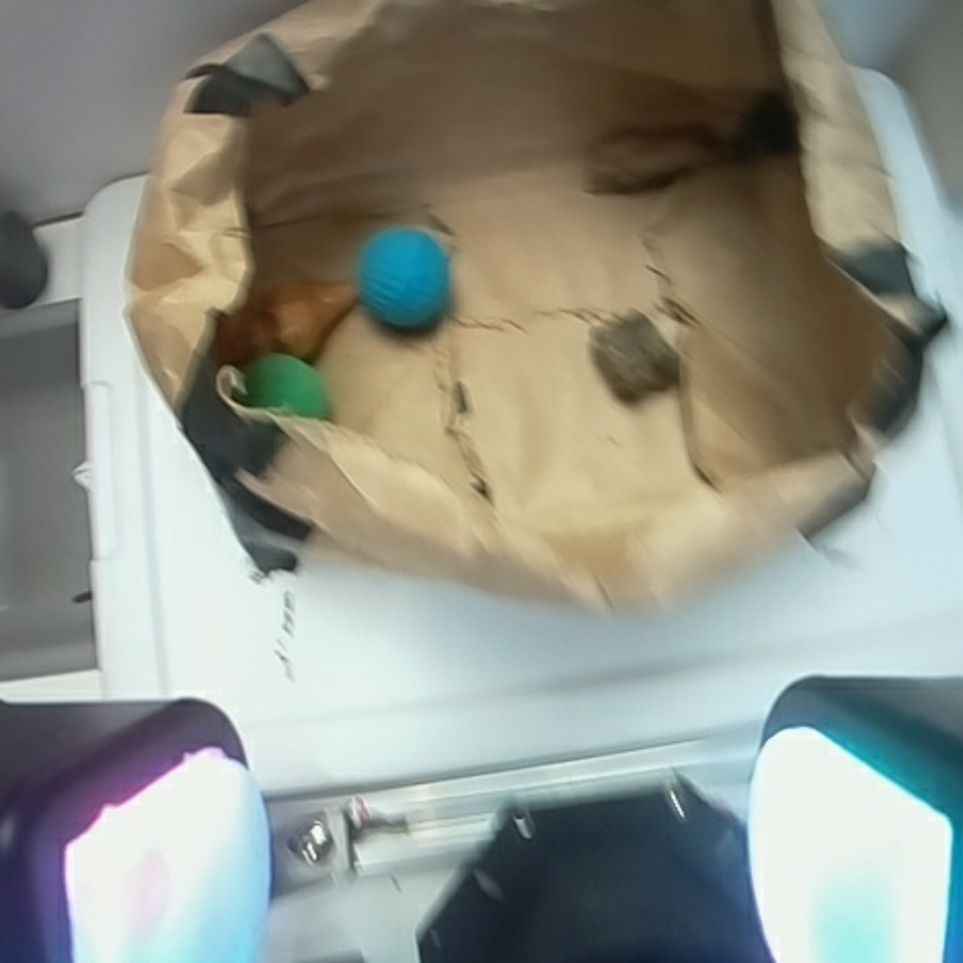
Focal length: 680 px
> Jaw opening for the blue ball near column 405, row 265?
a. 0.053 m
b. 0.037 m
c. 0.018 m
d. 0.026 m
b
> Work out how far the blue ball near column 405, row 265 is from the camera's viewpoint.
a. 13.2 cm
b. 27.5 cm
b
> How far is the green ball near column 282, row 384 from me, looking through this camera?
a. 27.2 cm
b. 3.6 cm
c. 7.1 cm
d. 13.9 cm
a
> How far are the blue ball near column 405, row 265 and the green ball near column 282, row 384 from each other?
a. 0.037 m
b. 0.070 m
b
